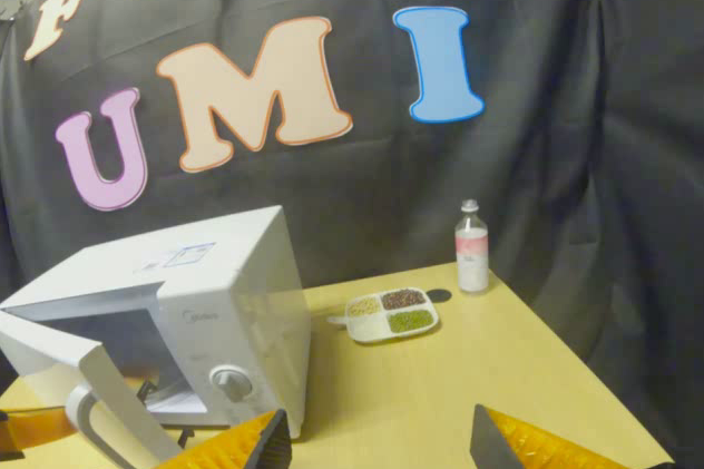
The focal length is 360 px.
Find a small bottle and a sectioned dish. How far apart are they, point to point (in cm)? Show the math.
Small bottle: at (471, 247), depth ≈ 60.2 cm
Sectioned dish: at (391, 315), depth ≈ 61.8 cm
Gap in the image plane ≈ 19.3 cm
Depth gap = 61.8 - 60.2 = 1.6 cm
Total distance = sqrt(gap in the image plane^2 + depth gap^2) = sqrt(19.3^2 + 1.6^2) = 19.4 cm
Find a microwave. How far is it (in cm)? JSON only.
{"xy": [217, 282], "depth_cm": 28.7}
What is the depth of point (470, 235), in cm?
59.5
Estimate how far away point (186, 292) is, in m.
0.28
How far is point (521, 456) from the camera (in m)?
0.10
